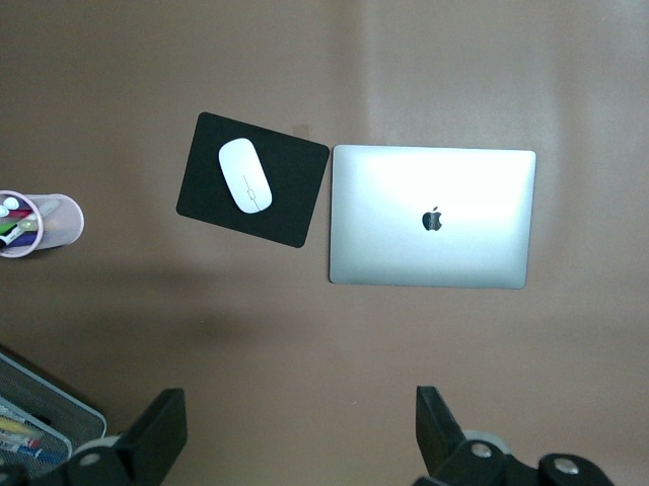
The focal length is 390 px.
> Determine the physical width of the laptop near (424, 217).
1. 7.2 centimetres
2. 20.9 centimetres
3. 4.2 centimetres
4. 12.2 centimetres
2
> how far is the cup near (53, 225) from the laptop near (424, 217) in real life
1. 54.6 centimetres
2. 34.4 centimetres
1
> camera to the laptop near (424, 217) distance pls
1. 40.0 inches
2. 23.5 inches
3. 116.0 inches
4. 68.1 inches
2
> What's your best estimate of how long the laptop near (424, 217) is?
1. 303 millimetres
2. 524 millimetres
1
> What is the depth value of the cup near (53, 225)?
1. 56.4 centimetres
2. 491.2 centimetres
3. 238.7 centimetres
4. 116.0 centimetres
1
